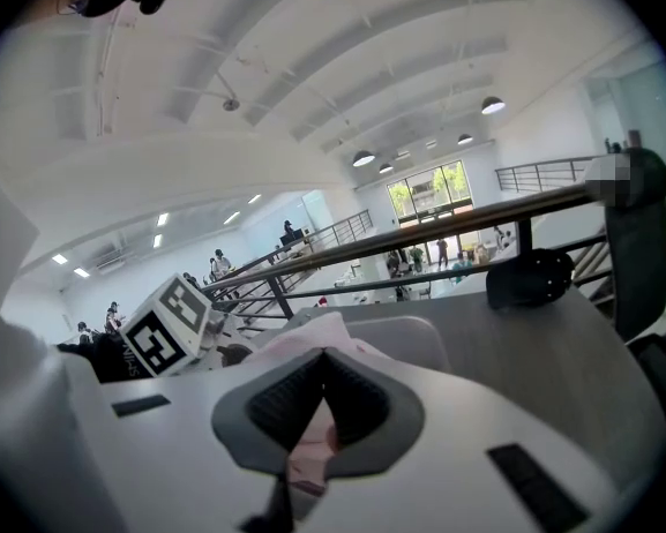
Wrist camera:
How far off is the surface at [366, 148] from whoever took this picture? approx. 5.37 m
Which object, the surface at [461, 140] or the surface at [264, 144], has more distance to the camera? the surface at [461, 140]
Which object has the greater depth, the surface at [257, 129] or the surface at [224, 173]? the surface at [257, 129]
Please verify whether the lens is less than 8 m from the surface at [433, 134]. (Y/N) Y
